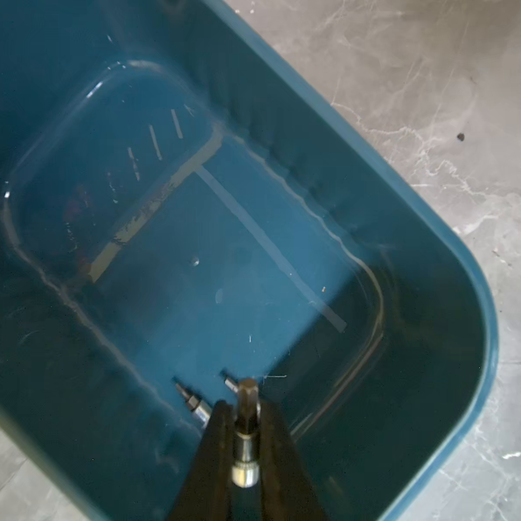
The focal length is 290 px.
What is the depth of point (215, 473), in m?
0.065
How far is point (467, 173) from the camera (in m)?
0.180
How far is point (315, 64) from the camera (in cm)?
18.0
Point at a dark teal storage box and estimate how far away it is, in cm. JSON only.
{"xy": [122, 215], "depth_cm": 17.3}
